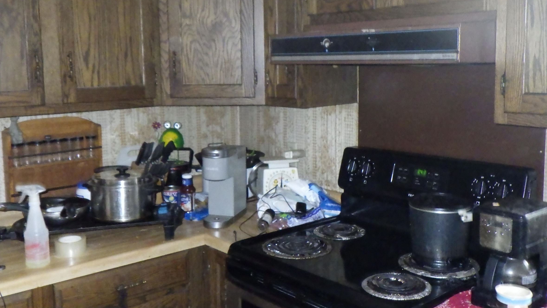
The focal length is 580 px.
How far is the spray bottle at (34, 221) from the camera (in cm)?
187.3
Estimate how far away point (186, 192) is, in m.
2.475
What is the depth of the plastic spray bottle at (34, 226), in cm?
187.3
